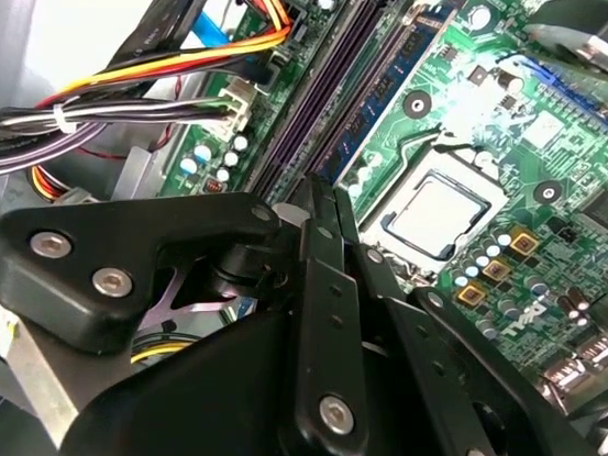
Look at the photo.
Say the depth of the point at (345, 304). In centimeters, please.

9.3 cm.

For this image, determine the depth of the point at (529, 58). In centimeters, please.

16.6 cm.

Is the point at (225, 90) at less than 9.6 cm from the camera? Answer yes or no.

No.

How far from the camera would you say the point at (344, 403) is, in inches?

2.7 in.

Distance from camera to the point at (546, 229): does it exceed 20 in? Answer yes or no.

No.

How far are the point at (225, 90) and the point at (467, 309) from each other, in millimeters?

170 mm.

